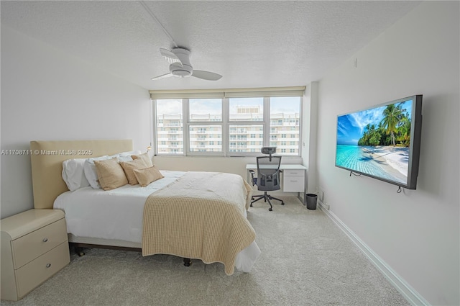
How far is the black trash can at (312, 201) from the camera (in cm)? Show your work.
Endpoints: (311, 193), (311, 210)
Real size ≈ 30.2 cm
Size in the image = 210 − 193 = 17 px
Focal length ≈ 200 px
Distance = focal length × real size ÷ size in the image = 200 × 30.2 ÷ 17 = 355.3 cm
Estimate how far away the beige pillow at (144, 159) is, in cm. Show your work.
Endpoints: (132, 154), (153, 165)
Real size ≈ 37.5 cm
Size in the image = √((153 − 132)² + (165 − 154)²) = 24 px
Distance = focal length × real size ÷ size in the image = 200 × 37.5 ÷ 24 = 312.5 cm
